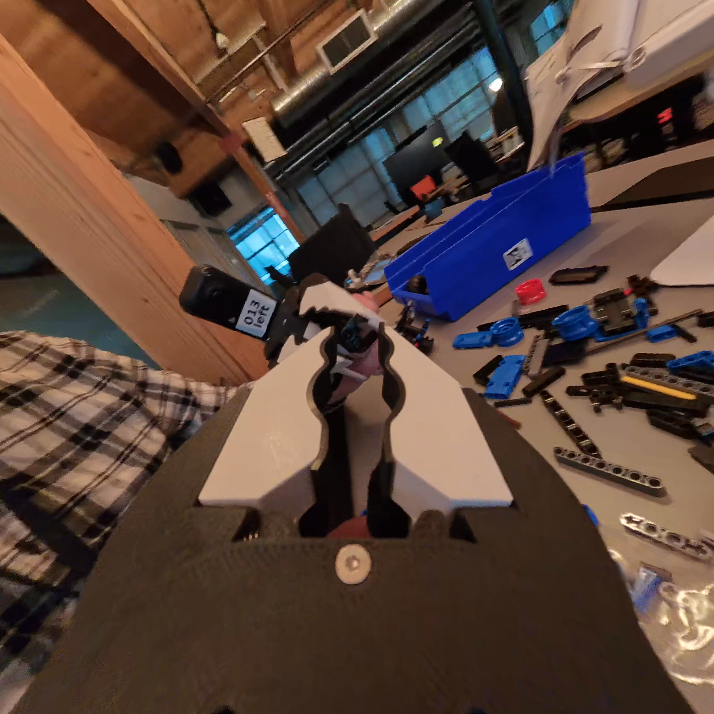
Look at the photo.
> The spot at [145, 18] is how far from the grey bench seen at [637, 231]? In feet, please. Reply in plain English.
Straight-line distance, the grey bench seen at [637, 231] to the spot at [145, 18]: 14.3 feet.
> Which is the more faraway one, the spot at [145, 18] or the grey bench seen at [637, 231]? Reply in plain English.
Comparing the grey bench seen at [637, 231] and the spot at [145, 18], the more distant object is the spot at [145, 18].
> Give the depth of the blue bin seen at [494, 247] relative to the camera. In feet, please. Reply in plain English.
In camera coordinates, the blue bin seen at [494, 247] has a depth of 1.4 feet.
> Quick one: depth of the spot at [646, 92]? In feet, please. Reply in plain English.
The depth at the spot at [646, 92] is 0.7 feet.
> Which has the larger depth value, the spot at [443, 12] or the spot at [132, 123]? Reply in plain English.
As for the spot at [443, 12] and the spot at [132, 123], the farther away is the spot at [443, 12].
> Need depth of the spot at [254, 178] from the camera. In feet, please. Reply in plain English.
The camera sees the spot at [254, 178] at a depth of 15.2 feet.
